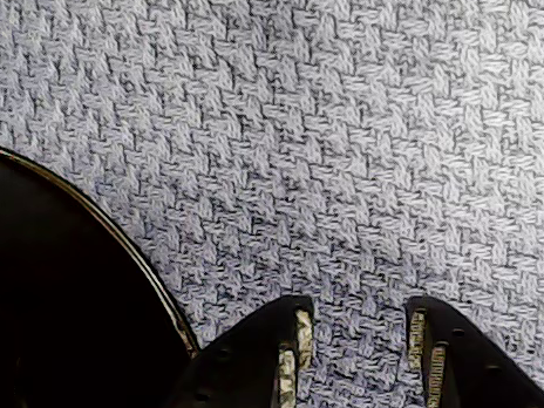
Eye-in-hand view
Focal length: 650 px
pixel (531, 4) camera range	0.12 meters
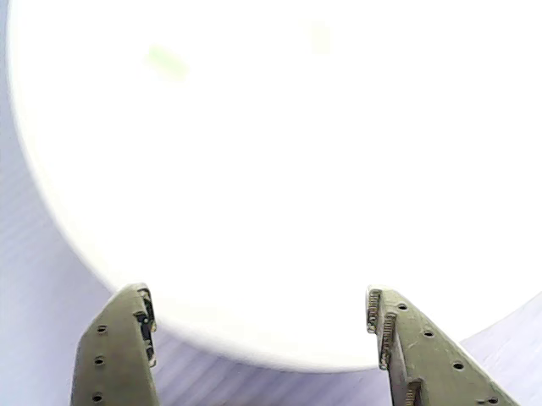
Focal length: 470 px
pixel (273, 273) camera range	0.20 meters
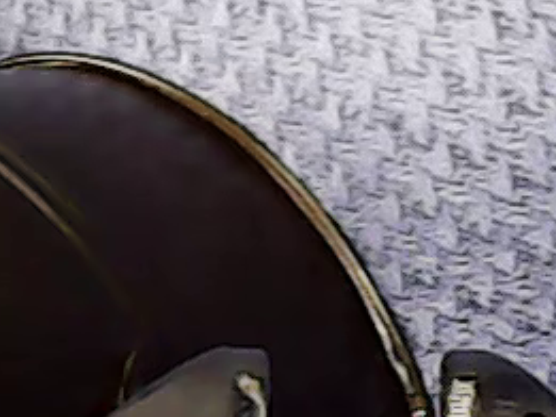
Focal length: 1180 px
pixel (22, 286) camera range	0.14 meters
